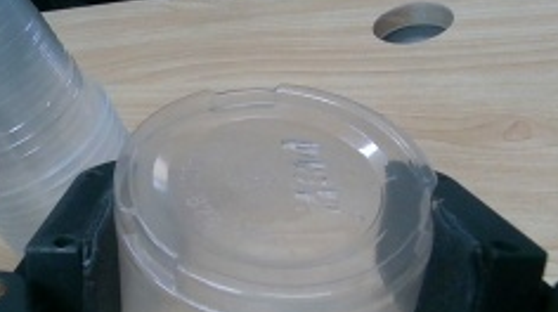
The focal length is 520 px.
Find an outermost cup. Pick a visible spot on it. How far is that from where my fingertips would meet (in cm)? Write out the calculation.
Where the fingertips would meet: at (248, 206), depth ~ 11.2 cm
Outermost cup: at (275, 183), depth ~ 8.9 cm
Forward = object depth - fingertip depth = 8.9 - 11.2 = -2.3 cm
Right of the fingertips ~ 0.3 cm
Down from the fingertips ~ -0.5 cm
Straight-line distance = sqrt(forward**2 + right**2 + down**2) = sqrt((-2.3)**2 + 0.3**2 + (-0.5)**2) = 2.4 cm
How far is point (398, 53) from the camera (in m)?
0.322
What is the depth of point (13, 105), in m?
0.172
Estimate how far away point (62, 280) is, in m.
0.073
